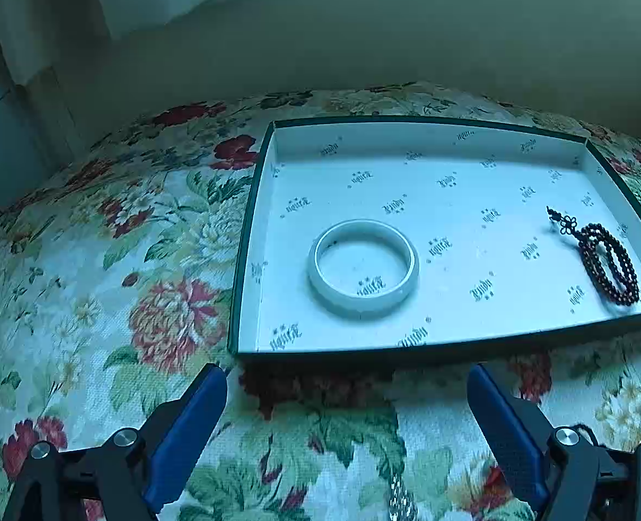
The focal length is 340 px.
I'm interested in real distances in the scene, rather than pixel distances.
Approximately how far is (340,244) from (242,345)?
9.9 cm

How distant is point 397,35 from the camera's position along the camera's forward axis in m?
0.408

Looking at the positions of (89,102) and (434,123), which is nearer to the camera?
(434,123)

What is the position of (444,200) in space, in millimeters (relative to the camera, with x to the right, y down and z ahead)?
(96, -48, 249)

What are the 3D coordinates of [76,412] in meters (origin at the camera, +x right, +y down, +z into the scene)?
(-0.162, 0.094, 0.160)

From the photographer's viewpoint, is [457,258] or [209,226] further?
[209,226]

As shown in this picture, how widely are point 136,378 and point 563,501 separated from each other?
21.3cm

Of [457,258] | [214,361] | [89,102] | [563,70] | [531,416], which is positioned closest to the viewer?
[531,416]

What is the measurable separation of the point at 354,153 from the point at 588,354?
0.249 metres

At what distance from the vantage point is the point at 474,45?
40.4 centimetres

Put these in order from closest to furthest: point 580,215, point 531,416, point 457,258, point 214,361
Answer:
1. point 531,416
2. point 214,361
3. point 457,258
4. point 580,215

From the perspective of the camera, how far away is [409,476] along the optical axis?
135mm

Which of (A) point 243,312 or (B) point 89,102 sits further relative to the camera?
(B) point 89,102

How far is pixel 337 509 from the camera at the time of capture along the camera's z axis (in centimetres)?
12.8

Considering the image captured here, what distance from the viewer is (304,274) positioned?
0.213 m

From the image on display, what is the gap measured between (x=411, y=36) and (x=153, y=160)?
395mm

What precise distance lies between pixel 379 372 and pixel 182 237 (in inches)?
6.92

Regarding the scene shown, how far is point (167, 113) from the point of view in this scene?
44.6 centimetres

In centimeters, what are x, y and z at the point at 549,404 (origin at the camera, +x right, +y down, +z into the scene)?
(12.9, 8.1, 14.6)

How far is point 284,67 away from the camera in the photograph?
448mm

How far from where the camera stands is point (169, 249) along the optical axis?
239 mm

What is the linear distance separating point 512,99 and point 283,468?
608 millimetres

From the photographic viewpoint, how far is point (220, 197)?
27.2 cm
